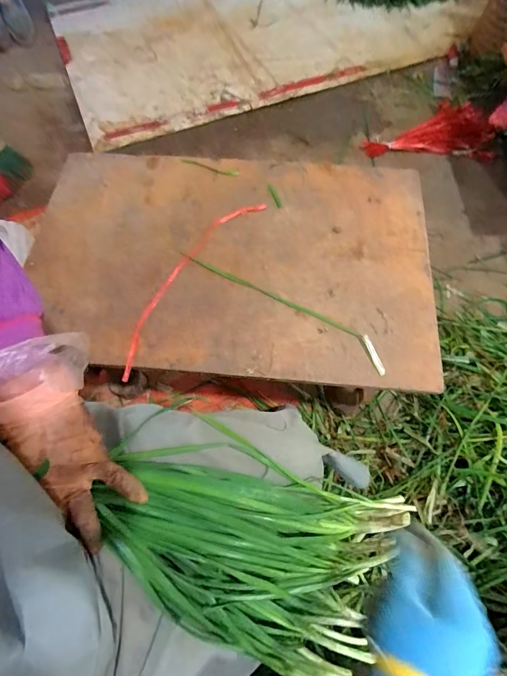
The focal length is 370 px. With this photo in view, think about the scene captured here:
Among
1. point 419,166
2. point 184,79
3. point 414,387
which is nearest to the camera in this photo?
point 414,387

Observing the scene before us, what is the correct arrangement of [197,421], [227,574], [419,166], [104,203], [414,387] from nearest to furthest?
[227,574] → [197,421] → [414,387] → [104,203] → [419,166]

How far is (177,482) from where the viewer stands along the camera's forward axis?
334mm

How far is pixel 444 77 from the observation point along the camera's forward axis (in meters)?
1.363

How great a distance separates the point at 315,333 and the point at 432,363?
0.525 feet

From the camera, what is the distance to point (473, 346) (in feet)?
2.750

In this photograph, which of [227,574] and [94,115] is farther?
[94,115]

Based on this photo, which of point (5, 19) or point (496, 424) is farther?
point (5, 19)

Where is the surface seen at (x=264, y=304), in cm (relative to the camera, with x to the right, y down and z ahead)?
(1.7, -4.9, 53.4)

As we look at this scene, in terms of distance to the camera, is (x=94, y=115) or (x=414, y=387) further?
(x=94, y=115)

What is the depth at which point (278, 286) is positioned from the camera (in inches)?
21.43

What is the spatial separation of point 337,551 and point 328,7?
6.817ft

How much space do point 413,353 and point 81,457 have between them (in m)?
0.419

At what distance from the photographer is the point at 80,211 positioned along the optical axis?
2.014 feet

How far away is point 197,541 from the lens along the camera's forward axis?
32.3 cm

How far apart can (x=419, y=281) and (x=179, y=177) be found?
0.438 metres

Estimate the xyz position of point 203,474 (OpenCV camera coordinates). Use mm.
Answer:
(-46, 126, 338)

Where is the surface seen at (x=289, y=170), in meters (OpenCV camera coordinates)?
(0.064, -0.293, 0.641)

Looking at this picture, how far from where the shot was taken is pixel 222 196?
62.1 cm

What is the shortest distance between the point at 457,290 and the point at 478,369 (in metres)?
0.249

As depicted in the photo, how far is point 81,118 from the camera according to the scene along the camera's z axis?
4.351 ft

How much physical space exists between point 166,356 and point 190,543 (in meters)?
0.249

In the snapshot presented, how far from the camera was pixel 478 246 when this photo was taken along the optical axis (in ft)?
3.262
